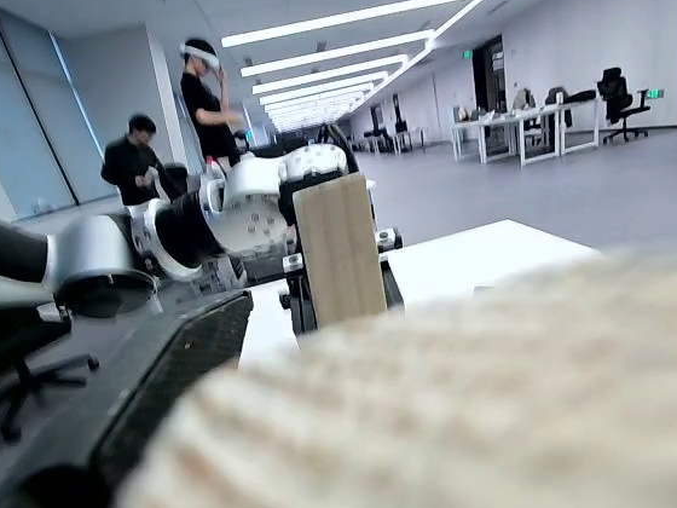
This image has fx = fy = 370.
1. distance camera the spot at pixel (242, 252)
No need to be exact.
The spot at pixel (242, 252) sits about 0.32 m away.
2. Find the real distance, not the image one, between the spot at pixel (215, 234) and the spot at pixel (242, 252). No need to be exact.
Straight line: 0.03 m.
3. I'm trying to figure out if the spot at pixel (670, 379) or the spot at pixel (233, 185) is closer to the camera. Which?
Going with the spot at pixel (670, 379).
4. Estimate depth: the spot at pixel (206, 397). No need to be exact.
0.07 m, roughly.
